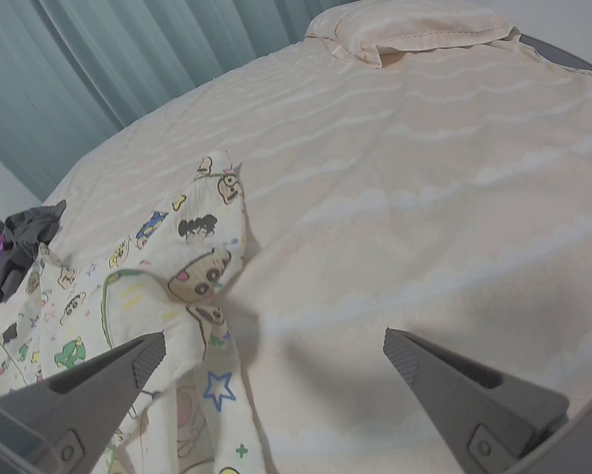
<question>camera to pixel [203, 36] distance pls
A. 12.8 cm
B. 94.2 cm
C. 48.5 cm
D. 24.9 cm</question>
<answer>B. 94.2 cm</answer>
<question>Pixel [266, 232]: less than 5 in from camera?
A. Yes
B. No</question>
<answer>B. No</answer>
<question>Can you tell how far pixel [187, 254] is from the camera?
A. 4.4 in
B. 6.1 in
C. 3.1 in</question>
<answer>B. 6.1 in</answer>
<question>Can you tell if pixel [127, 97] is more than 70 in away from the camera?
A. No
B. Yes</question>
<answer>A. No</answer>
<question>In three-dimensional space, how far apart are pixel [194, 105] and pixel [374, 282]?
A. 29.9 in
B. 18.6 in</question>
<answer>A. 29.9 in</answer>
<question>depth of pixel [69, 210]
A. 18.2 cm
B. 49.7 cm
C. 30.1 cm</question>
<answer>B. 49.7 cm</answer>
